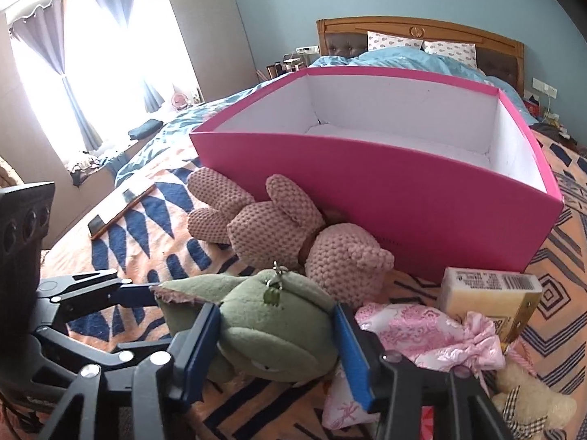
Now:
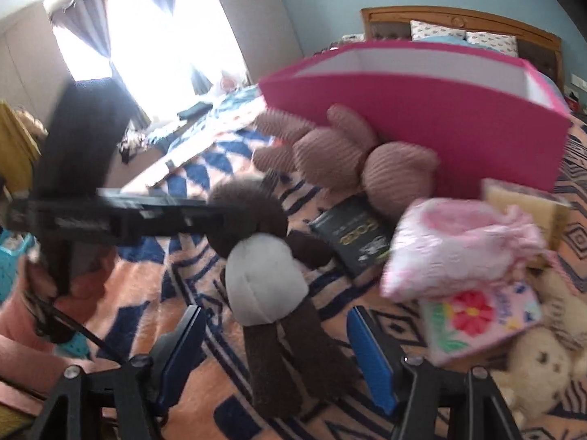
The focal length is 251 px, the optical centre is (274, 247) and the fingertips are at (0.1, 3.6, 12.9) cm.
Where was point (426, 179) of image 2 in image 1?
[379, 281]
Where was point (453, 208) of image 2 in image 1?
[408, 324]
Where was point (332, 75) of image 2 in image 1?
[272, 135]
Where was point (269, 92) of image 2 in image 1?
[203, 148]
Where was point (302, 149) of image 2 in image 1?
[236, 233]
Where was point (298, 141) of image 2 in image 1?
[232, 220]
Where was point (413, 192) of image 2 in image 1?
[363, 294]
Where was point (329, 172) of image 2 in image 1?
[267, 259]
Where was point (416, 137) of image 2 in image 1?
[369, 212]
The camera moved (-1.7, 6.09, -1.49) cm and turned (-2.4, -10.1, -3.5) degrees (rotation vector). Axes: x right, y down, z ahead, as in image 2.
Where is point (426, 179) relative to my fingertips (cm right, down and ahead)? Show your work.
In image 1: (379, 281)
Lens distortion: too large to triangulate
Estimated depth ≈ 13.9 cm
Right of the camera ≈ 10.0 cm
Down from the camera ≈ -4.5 cm
From the fingertips = (right, down, depth) - fingertips = (10.0, -4.5, 13.9) - (0.1, 3.6, 12.9) = (9.9, -8.1, 1.0) cm
Is that point where the fingertips would close? no
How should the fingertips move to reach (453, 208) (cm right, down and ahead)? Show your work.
In image 1: (408, 324)
Lens distortion: too large to triangulate
Estimated depth ≈ 11.3 cm
Right of the camera ≈ 10.0 cm
Down from the camera ≈ -2.2 cm
From the fingertips = (right, down, depth) - fingertips = (10.0, -2.2, 11.3) - (0.1, 3.6, 12.9) = (9.9, -5.8, -1.6) cm
Is that point where the fingertips would close? no
